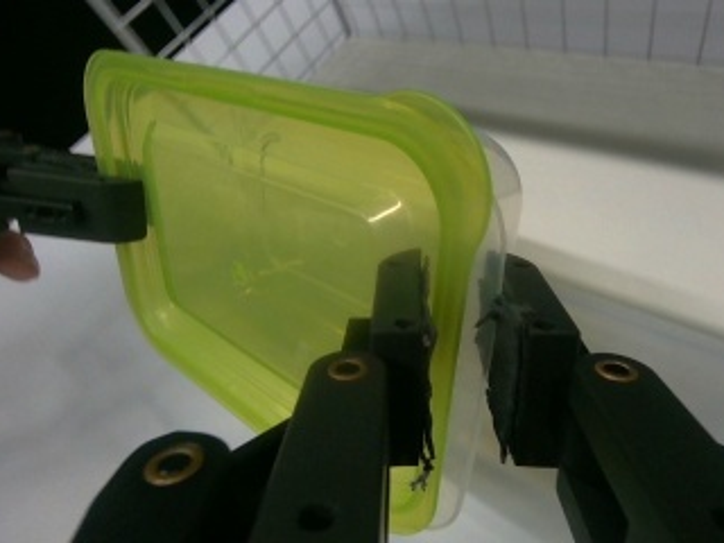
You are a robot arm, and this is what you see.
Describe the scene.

A black gripper holds the edge of a clear plastic container with a translucent green lid, tilted on its side. Another black gripper-like part touches it from the left, with a fingertip visible nearby. Behind it are a white surface and a white wire grid.

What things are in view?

Lidded plastic container, black grippers, fingertip, wire grid, white surface

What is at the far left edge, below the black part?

It is the tip of a person's finger.

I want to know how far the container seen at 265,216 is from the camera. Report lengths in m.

0.168 meters from the camera.

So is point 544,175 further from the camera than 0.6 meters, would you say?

nope

